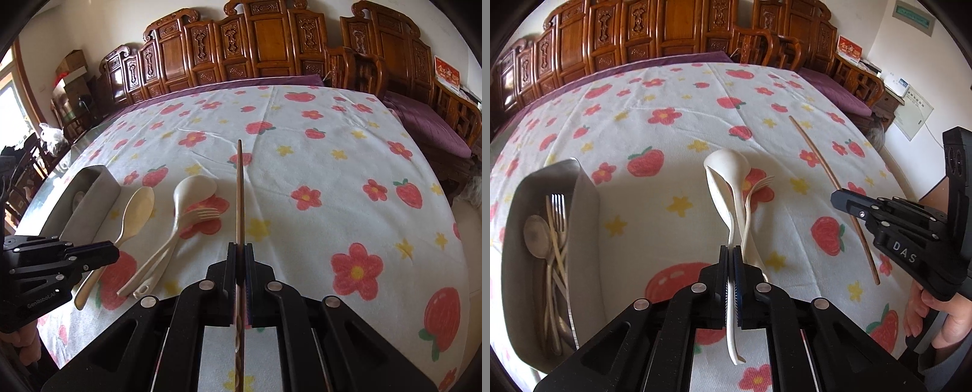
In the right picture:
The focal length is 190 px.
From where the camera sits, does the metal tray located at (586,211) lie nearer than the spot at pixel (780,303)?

no

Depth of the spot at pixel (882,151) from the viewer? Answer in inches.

around 49.3 in

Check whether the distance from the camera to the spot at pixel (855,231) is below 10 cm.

no

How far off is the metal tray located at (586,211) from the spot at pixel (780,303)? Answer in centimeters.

around 17.6 cm

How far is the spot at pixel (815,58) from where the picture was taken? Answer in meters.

around 0.952 m

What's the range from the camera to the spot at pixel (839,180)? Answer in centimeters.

around 24.7 cm

